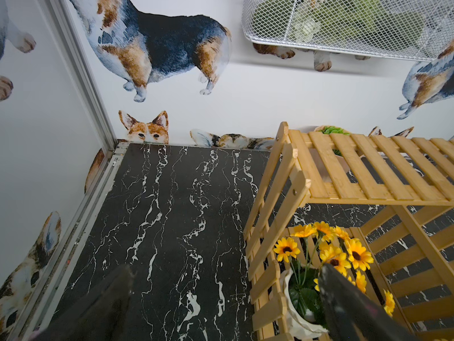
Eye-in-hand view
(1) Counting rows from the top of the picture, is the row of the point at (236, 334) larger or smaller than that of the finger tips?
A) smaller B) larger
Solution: B
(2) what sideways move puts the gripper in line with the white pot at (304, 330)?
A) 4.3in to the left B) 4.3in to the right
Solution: B
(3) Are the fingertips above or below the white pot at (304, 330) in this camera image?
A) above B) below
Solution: A
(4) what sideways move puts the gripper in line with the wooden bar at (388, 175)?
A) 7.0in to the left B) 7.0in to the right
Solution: B
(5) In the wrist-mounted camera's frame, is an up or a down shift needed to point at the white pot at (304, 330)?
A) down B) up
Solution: A
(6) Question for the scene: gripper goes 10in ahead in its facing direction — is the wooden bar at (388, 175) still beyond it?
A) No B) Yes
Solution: A
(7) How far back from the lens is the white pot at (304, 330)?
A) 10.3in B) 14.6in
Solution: A
